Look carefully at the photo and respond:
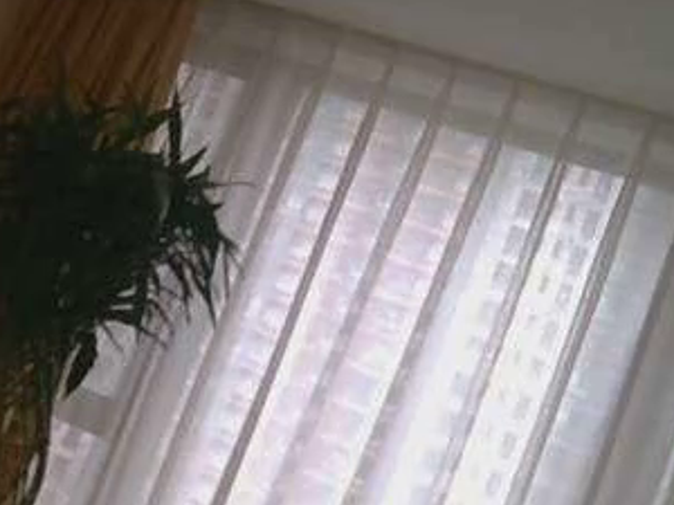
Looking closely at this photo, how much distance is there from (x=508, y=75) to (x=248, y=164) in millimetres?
811

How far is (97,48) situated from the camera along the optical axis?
2722 millimetres

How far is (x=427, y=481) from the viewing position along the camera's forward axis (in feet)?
8.13

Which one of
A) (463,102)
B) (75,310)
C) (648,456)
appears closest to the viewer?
(75,310)

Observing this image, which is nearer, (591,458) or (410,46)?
(591,458)

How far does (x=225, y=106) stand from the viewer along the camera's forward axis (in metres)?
2.84

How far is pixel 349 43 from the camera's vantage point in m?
2.84

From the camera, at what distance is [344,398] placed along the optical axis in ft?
8.38

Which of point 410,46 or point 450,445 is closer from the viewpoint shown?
point 450,445

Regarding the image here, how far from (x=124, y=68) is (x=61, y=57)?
7.54 inches

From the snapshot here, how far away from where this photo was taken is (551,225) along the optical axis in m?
2.64

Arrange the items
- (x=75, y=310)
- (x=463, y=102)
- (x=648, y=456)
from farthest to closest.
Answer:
1. (x=463, y=102)
2. (x=648, y=456)
3. (x=75, y=310)

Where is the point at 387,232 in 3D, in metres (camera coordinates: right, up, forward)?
(0.142, 0.057, 2.676)

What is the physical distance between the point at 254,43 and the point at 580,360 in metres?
1.38

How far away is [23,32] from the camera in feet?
9.05

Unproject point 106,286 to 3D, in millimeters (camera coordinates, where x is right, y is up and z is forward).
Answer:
(-513, -73, 1933)

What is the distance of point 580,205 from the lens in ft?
8.70

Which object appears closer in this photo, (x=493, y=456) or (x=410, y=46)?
(x=493, y=456)

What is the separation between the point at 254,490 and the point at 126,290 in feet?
2.73

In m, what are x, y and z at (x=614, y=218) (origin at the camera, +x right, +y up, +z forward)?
(0.771, 0.089, 2.641)

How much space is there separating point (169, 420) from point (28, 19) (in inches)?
52.88

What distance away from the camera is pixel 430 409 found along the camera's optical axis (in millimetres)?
2530

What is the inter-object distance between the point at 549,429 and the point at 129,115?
1.41m
